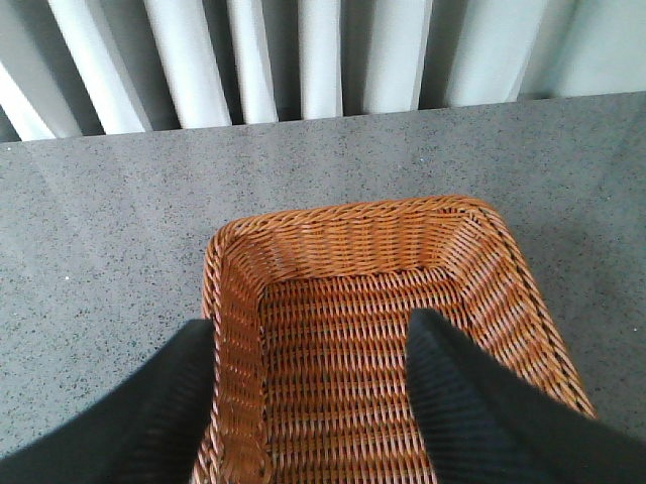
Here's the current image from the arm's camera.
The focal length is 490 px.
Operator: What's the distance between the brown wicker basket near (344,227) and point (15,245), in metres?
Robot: 0.330
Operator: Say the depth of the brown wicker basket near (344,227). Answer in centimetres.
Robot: 42.5
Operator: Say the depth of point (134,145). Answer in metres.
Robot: 0.581
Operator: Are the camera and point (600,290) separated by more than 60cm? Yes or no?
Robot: no
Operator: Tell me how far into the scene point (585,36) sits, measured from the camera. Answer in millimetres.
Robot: 572
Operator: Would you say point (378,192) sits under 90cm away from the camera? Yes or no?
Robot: yes
